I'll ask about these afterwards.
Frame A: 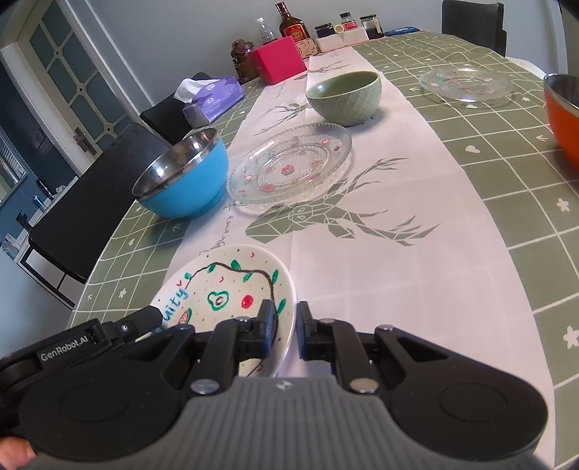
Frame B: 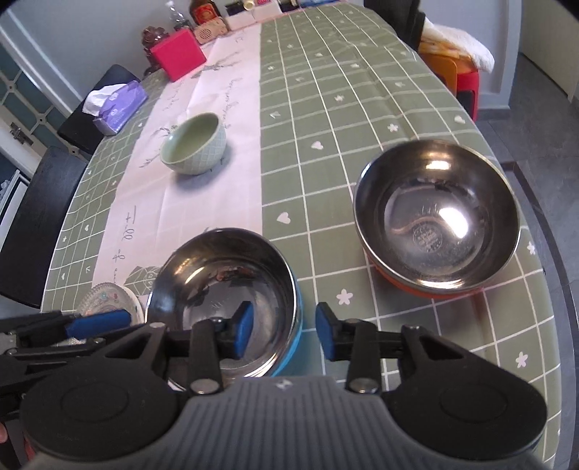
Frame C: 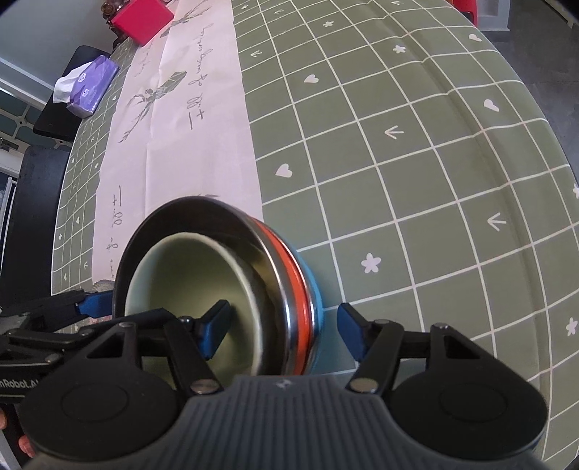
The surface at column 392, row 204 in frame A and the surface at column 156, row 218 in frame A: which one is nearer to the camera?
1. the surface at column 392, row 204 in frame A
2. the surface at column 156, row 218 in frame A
1
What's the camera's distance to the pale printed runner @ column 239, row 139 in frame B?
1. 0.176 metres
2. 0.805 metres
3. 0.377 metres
3
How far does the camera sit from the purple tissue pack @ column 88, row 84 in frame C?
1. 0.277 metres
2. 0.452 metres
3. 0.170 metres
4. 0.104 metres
2
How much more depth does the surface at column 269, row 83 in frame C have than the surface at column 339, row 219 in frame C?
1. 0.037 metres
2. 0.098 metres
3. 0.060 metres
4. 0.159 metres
3
